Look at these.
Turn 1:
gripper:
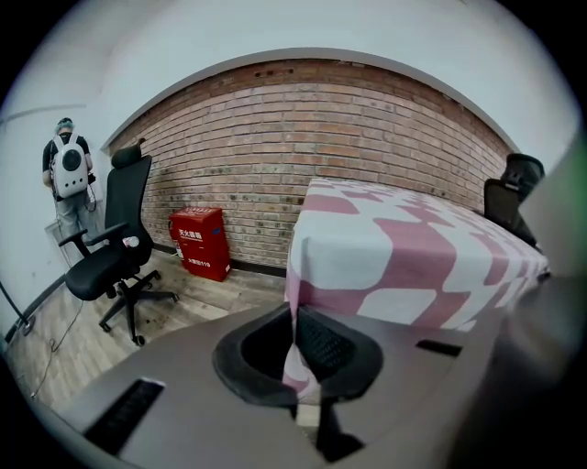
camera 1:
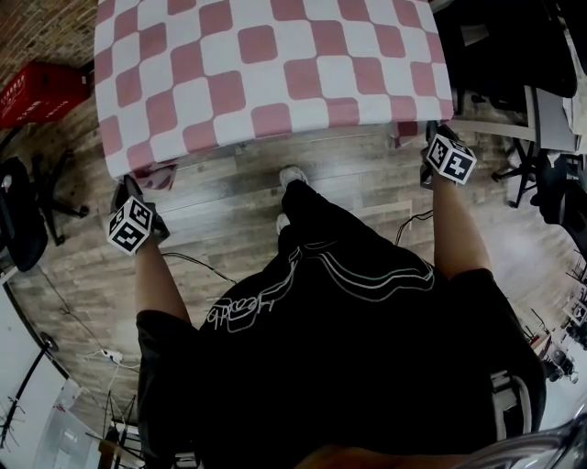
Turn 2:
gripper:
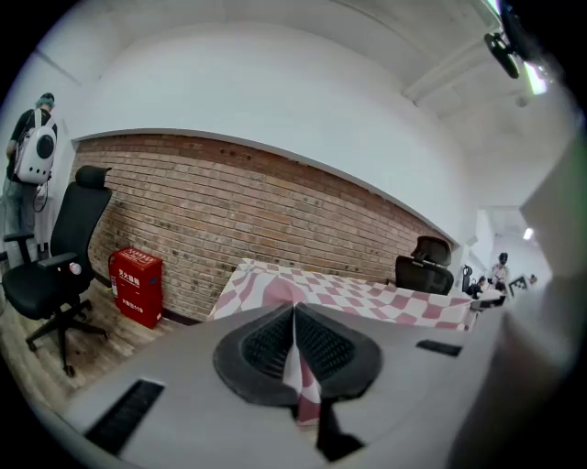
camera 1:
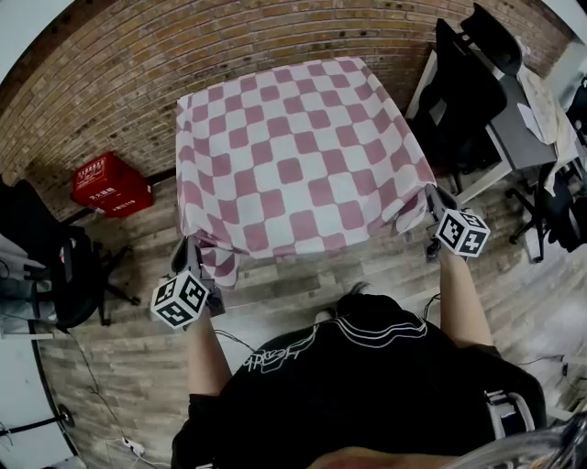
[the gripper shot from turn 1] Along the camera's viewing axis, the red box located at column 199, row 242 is eighty-four centimetres out.
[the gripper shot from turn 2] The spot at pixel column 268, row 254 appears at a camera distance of ninety-five centimetres.
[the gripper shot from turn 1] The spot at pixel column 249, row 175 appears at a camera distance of eighty centimetres.
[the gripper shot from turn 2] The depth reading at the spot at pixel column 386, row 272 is one hundred eighteen centimetres.
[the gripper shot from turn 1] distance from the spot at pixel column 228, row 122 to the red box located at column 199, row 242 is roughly eighty centimetres
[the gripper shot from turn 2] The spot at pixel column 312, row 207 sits ninety-seven centimetres from the camera.
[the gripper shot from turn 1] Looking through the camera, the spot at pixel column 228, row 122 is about sixty-seven centimetres away.
